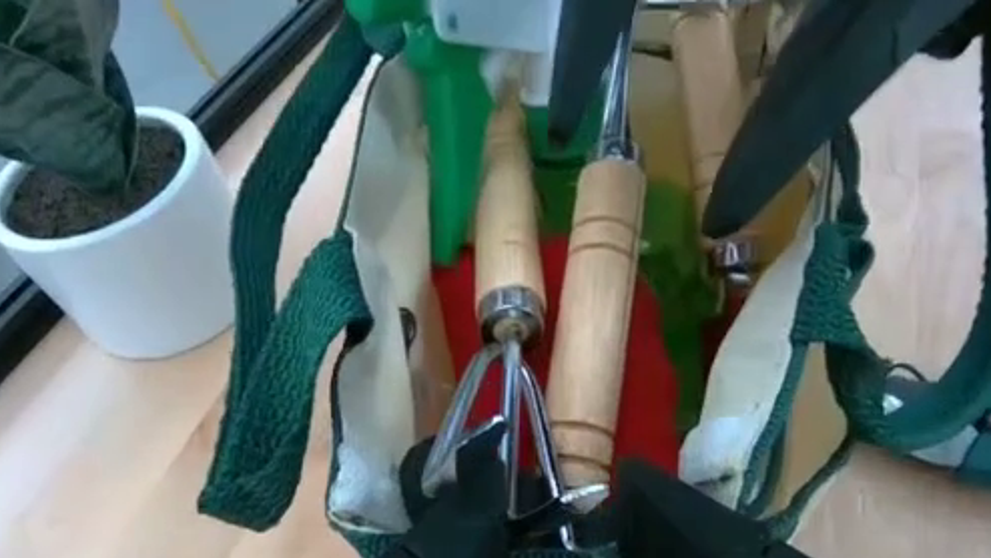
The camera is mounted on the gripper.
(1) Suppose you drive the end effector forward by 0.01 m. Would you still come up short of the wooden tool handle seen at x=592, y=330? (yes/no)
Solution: yes
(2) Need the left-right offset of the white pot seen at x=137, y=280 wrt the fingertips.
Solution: left: 0.158 m
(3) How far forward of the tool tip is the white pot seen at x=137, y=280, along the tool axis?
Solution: about 0.167 m
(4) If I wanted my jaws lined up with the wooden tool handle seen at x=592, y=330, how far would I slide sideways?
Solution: right: 0.009 m
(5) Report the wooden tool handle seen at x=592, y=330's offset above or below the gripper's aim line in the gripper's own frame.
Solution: up: 0.019 m
